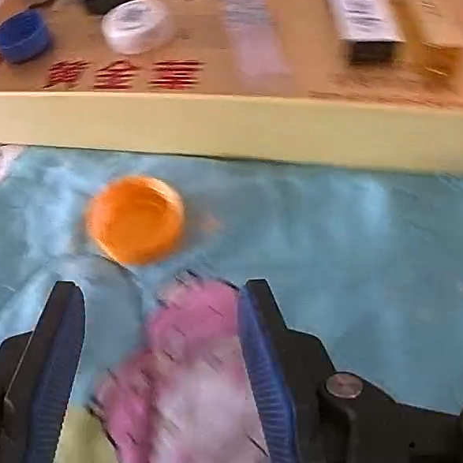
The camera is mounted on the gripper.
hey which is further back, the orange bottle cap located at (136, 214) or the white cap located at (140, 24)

The white cap.

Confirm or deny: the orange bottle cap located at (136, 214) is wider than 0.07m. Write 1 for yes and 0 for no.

0

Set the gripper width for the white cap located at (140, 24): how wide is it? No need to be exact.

Around 0.03m.

